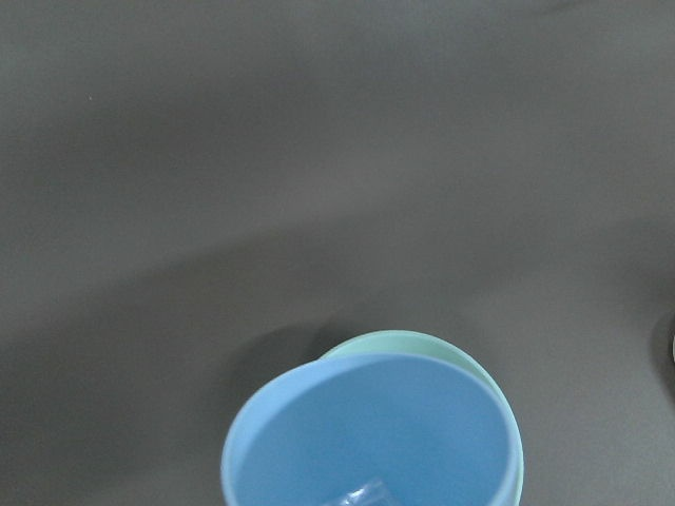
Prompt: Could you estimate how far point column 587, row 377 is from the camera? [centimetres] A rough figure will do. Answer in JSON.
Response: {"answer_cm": 34}

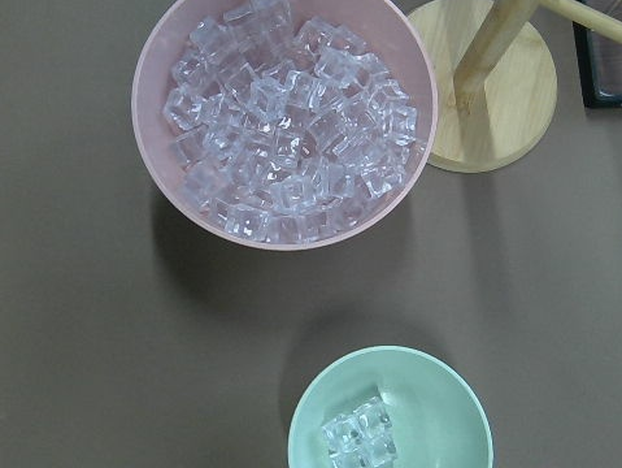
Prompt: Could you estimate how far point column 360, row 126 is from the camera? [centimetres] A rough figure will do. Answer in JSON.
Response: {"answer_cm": 43}

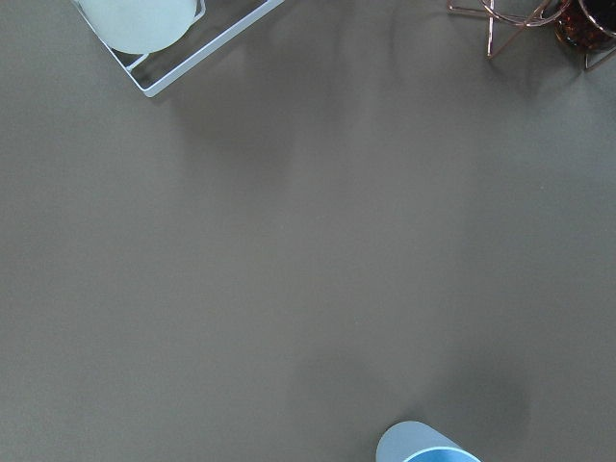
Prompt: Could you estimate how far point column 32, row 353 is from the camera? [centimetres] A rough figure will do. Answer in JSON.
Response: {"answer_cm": 37}

